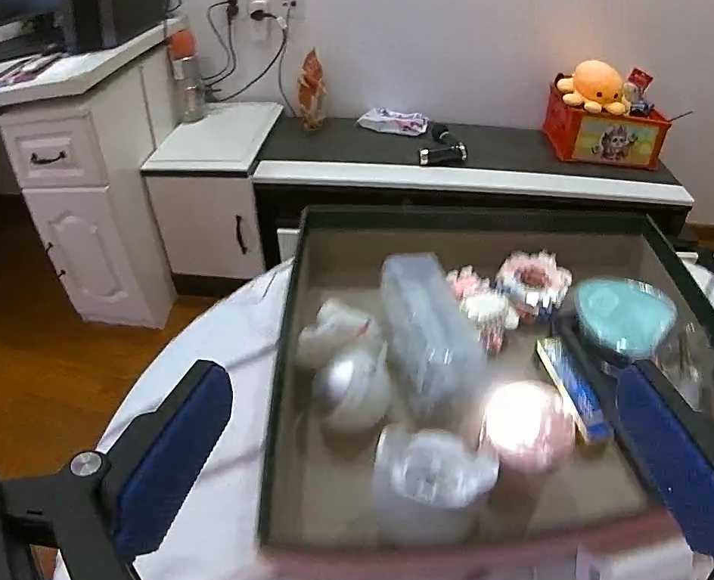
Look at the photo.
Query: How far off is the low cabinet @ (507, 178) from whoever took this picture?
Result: Around 107.7 cm.
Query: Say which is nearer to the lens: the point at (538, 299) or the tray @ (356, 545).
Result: The tray @ (356, 545).
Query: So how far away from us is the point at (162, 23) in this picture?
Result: Around 106.3 cm.
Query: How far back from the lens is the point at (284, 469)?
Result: Around 22.1 cm.
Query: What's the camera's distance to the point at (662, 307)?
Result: Around 25.2 cm.
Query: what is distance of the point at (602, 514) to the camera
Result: Around 21.4 cm.
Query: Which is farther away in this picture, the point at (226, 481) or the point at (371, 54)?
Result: The point at (371, 54).
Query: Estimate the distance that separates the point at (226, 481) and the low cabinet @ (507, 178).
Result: Around 101.9 cm.
